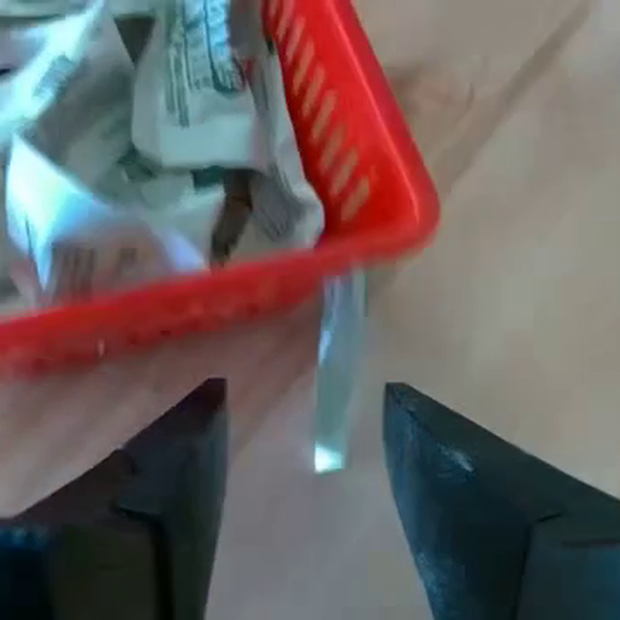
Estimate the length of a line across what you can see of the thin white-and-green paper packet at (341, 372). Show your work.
True size ≈ 1.0 cm
Opposite edges: (316, 369), (357, 374)
Apparent size = √((357 - 316)² + (374 - 369)²) = 41 px
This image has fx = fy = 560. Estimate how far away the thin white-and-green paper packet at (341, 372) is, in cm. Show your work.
Distance = focal length × true size / apparent size = 560 × 1.0 / 41 = 13.7 cm
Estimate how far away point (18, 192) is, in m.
0.087
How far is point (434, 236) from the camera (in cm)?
15.7
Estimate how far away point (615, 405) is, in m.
0.144
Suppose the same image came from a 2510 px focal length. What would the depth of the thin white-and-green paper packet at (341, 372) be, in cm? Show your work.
Distance = focal length × true size / apparent size = 2510 × 1.0 / 41 = 61.2 cm
